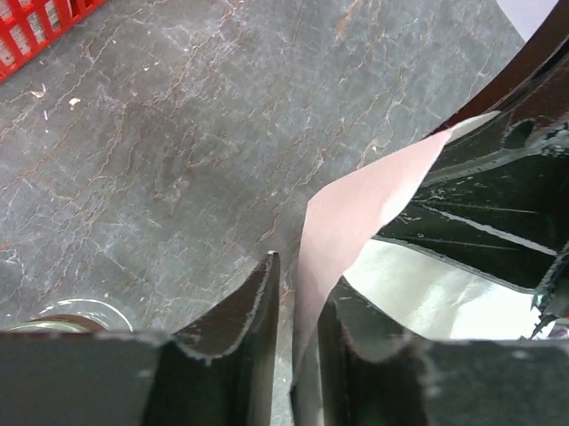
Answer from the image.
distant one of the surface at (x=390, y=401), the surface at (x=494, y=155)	The surface at (x=494, y=155)
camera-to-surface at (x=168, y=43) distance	35.2 cm
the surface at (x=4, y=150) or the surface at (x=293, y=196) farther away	The surface at (x=293, y=196)
